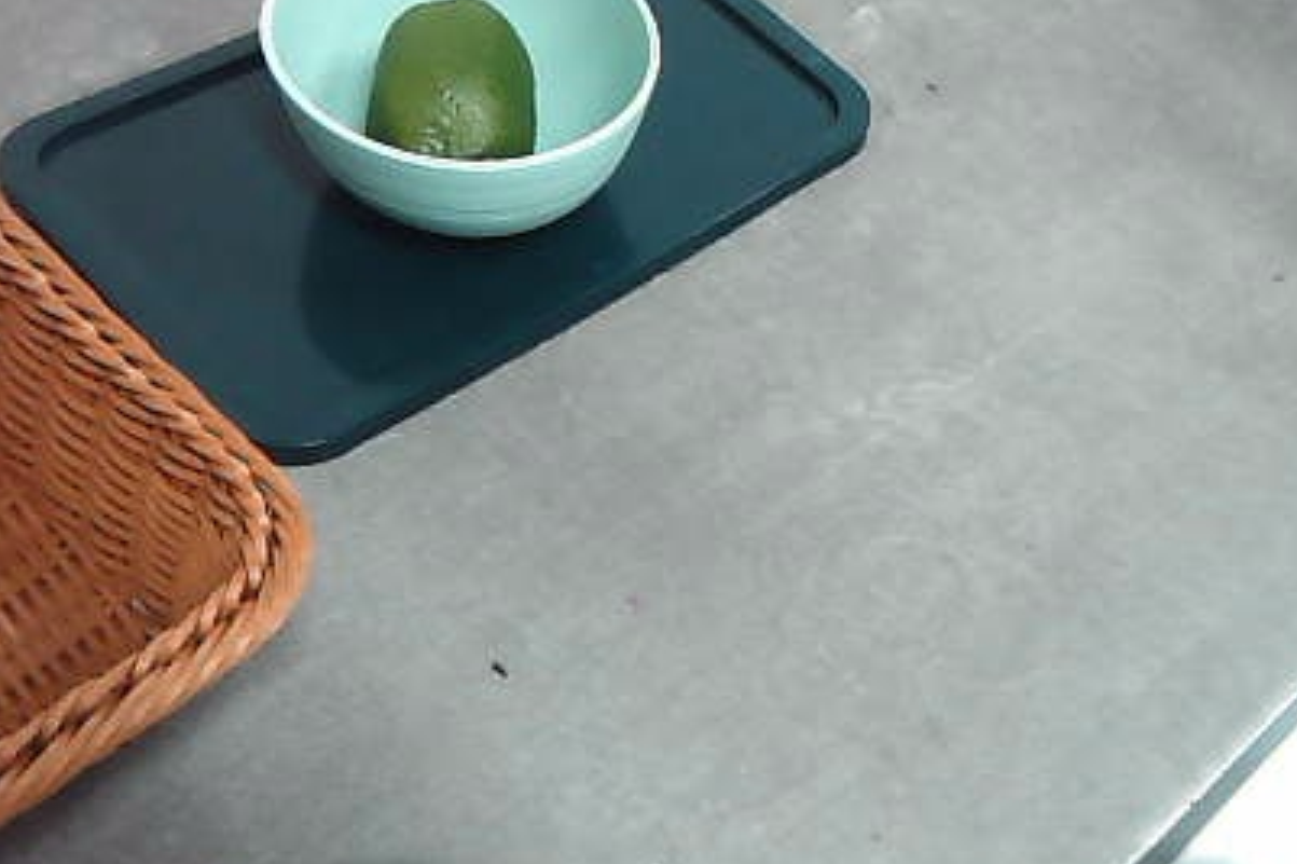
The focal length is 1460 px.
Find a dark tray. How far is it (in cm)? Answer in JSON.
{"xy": [325, 321], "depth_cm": 46.0}
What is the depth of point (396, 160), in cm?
44.1
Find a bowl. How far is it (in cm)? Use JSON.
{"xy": [583, 21], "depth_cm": 49.8}
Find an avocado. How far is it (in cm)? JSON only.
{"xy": [454, 85], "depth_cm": 46.5}
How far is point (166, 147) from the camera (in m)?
0.492
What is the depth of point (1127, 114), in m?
0.583
